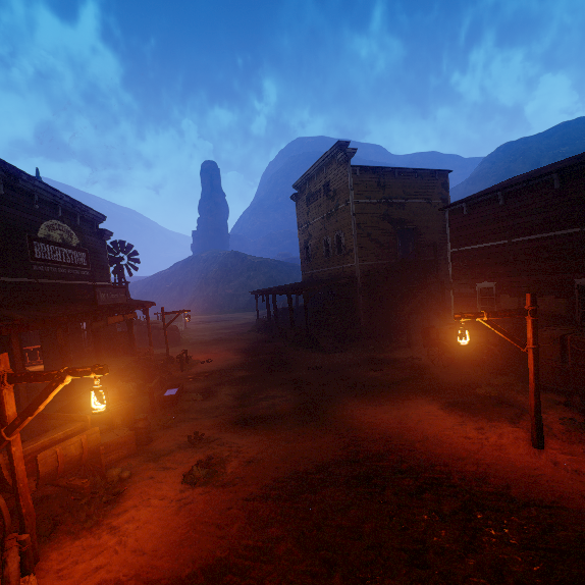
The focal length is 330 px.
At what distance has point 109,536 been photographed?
220 inches

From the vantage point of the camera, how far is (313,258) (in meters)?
27.4

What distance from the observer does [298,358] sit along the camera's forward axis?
17801 millimetres

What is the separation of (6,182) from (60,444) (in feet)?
34.5

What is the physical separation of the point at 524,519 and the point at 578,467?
7.16 ft

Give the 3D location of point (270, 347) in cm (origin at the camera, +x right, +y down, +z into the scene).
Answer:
(-144, 370, 2185)

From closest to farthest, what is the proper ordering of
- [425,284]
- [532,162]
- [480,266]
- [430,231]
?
[480,266]
[425,284]
[430,231]
[532,162]

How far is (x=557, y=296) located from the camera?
1148 centimetres

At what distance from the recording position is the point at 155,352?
902 inches

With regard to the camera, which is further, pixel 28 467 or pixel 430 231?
pixel 430 231

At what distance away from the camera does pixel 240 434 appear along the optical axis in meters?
9.05

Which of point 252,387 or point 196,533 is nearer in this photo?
point 196,533

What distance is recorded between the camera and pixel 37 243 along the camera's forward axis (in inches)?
517

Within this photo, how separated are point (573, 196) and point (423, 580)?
1247 cm

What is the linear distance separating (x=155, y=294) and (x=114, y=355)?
6658cm

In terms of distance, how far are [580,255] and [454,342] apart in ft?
16.9

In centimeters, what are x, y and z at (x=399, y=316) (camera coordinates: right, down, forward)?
(727, 166, 2188)

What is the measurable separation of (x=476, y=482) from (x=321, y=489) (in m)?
2.95

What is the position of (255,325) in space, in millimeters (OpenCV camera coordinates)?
(-3956, 3642, 35276)

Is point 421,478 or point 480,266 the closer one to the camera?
point 421,478

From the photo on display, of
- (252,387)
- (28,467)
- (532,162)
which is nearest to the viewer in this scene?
(28,467)

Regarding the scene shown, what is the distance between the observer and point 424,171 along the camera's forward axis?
890 inches

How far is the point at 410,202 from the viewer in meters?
22.2
